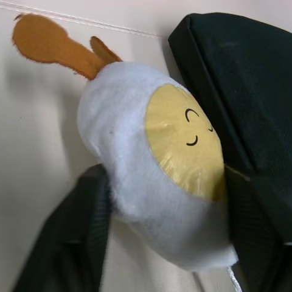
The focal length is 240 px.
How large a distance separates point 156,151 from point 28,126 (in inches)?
2.52

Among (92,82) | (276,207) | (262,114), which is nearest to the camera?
(276,207)

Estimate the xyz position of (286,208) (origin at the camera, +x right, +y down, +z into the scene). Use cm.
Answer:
(3.8, 1.7, 6.6)

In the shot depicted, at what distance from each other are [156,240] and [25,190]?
2.18 inches

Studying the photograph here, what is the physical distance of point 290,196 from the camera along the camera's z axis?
4.36 inches

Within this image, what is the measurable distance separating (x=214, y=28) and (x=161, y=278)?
0.505 feet

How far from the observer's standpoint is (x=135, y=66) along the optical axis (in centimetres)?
9.8

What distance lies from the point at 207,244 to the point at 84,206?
0.146 ft

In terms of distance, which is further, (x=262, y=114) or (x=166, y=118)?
(x=262, y=114)

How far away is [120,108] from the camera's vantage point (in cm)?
8.5

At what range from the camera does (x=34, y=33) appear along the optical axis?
0.098 metres

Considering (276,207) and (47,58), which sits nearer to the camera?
(276,207)

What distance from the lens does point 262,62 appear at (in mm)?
158

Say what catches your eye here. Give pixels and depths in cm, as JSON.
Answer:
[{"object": "soft toy", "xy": [158, 176], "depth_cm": 7.9}]

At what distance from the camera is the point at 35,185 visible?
0.319 ft

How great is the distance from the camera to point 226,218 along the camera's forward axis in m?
0.083

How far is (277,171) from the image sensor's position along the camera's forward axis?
11.4 centimetres

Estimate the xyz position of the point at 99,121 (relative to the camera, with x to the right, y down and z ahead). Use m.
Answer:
(-0.017, -0.009, 0.085)
